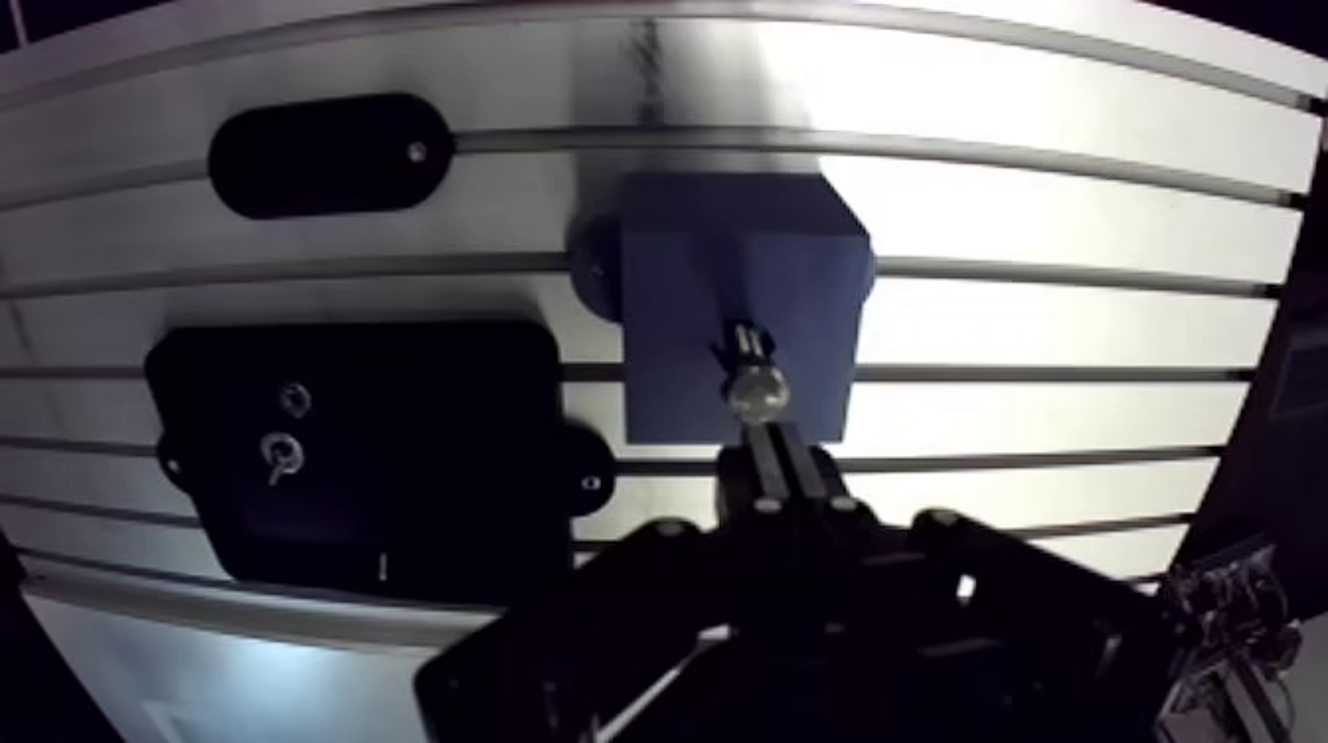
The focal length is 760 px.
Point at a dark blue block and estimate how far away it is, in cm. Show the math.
Location: (744, 242)
Opposite edges: (623, 308), (860, 308)
Size in pixels = 860 - 623 = 237 px
Actual size ≈ 7.2 cm
Distance = focal length * actual size / size in pixels = 760 * 7.2 / 237 = 23.1 cm
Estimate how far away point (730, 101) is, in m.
0.26
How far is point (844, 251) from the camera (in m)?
0.22
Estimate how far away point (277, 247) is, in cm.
29.3
